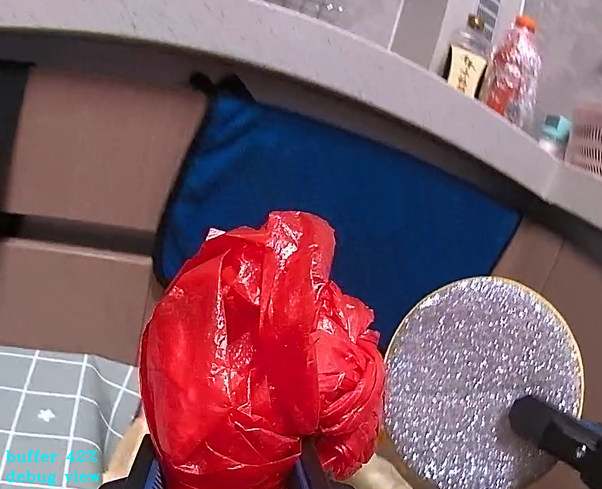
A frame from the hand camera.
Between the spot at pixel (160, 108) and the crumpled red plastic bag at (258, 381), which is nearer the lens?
crumpled red plastic bag at (258, 381)
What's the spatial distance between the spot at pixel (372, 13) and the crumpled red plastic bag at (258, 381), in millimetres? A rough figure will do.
1002
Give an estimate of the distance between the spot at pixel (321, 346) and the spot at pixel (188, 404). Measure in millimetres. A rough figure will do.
41
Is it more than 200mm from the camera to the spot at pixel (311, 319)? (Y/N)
N
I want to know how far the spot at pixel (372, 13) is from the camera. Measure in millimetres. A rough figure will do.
882
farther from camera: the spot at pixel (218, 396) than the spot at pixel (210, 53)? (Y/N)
N
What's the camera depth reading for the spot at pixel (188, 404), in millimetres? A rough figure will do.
86
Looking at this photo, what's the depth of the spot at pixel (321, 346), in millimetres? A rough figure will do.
112
